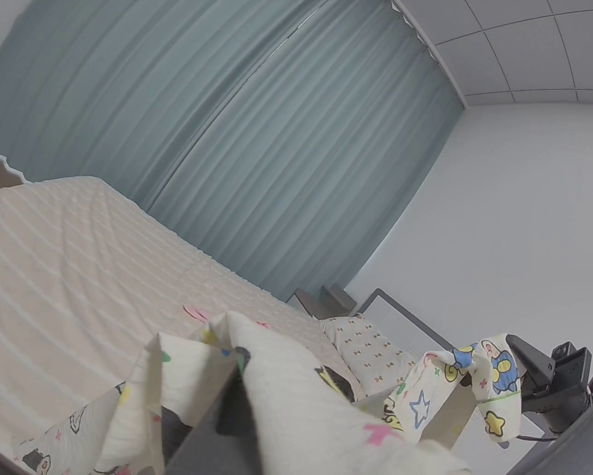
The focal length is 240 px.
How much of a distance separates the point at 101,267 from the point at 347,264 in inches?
70.74

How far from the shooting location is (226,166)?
1.43 metres

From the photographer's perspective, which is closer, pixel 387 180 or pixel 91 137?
pixel 91 137

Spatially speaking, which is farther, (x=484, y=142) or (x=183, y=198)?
(x=484, y=142)

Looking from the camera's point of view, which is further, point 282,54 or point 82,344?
point 282,54

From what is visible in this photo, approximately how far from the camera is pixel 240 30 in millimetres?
1152

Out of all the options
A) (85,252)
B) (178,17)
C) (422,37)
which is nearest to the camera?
(85,252)

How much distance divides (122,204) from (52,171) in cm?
70.7

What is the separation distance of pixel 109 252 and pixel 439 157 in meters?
2.56

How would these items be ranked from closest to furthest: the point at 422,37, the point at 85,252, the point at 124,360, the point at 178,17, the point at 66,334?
the point at 66,334
the point at 124,360
the point at 85,252
the point at 178,17
the point at 422,37

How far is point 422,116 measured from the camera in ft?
6.08

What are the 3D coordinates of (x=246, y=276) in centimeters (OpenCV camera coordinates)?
(-36.1, 28.8, 172.8)

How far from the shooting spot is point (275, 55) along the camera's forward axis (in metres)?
1.29

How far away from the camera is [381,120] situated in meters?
1.72

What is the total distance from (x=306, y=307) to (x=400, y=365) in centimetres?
82.0

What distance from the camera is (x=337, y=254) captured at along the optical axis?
1969 millimetres

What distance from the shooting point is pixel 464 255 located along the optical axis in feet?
4.69

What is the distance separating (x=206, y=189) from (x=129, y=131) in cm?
61.0

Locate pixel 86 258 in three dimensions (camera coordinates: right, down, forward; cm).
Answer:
(-59.4, 7.3, 53.0)

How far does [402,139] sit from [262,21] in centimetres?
142.2

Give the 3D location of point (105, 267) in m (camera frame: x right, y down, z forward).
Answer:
(-0.556, 0.099, 0.571)

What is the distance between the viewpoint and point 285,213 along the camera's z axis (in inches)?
66.28

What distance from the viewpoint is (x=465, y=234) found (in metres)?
1.50
